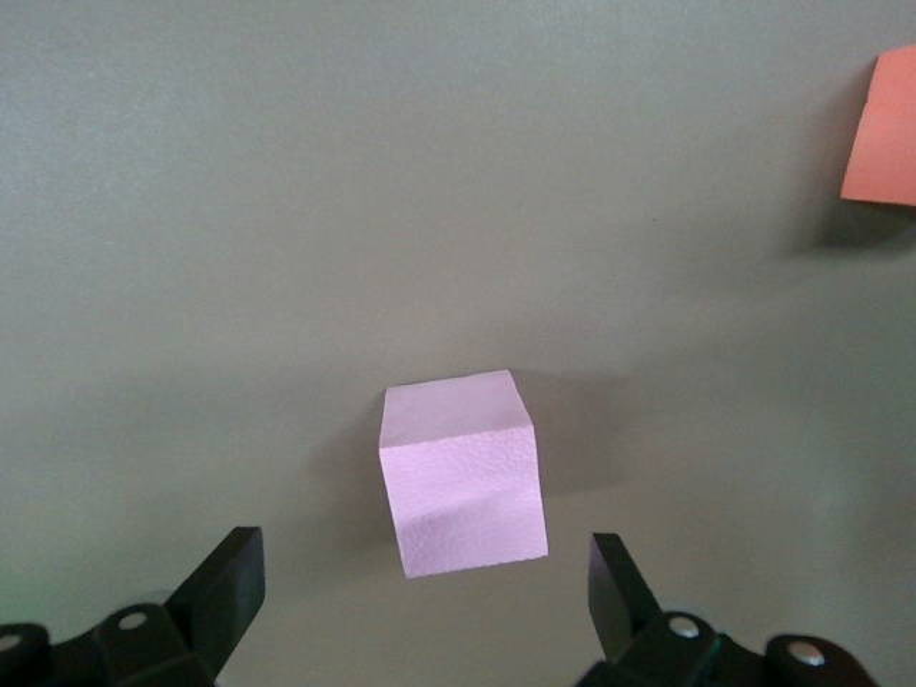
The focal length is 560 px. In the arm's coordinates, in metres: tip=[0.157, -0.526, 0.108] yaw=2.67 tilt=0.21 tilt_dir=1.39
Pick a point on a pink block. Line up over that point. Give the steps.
Pink block: pixel (455, 442)
Going straight down, the gripper lands at: (427, 481)
Error right in the image ≈ 0.011 m
Error up in the image ≈ 0.014 m
Image right, in the arm's axes = (cos(yaw), sin(yaw)) = (cos(2.67), sin(2.67)) = (-0.891, 0.454)
Image up, in the arm's axes = (-sin(yaw), cos(yaw)) = (-0.454, -0.891)
Move = error right × image right + error up × image up = 0.011 × (-0.891, 0.454) + 0.014 × (-0.454, -0.891) = (-0.016, -0.007) m
Goal = tip + move = (0.157, -0.526) + (-0.016, -0.007) = (0.141, -0.533) m
Distance to move = √((-0.016)² + (-0.007)²) = 0.017 m
Lined up to begin with (within 0.02 m)? 0.017 < 0.02, so yes
